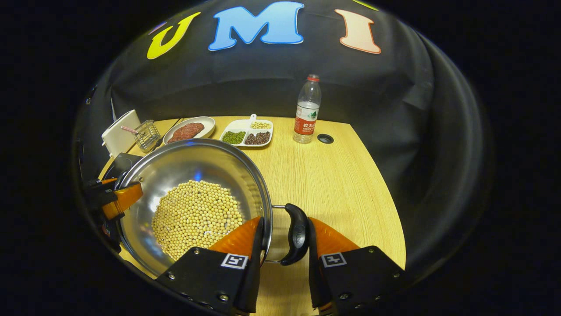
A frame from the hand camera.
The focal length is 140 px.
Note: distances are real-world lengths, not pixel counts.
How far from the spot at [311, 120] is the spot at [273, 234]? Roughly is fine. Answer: 13 inches
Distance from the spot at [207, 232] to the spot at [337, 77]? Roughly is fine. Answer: 24 inches
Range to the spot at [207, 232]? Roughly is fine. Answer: 6 inches
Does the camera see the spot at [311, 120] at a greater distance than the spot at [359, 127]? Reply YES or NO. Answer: NO
